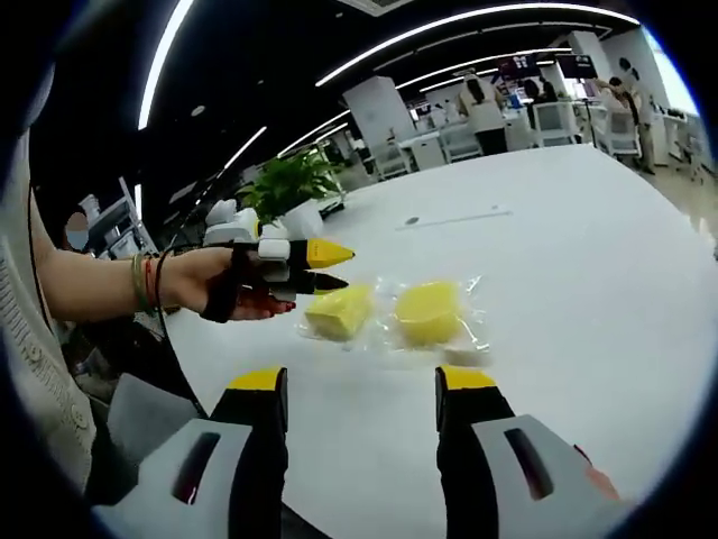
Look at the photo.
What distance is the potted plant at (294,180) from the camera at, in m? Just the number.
0.764
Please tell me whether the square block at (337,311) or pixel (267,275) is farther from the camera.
square block at (337,311)
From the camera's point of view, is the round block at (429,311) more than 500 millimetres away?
Nope
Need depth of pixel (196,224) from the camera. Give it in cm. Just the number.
484.4
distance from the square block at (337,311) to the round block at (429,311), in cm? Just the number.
13.2
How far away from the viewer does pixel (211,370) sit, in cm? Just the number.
40.0
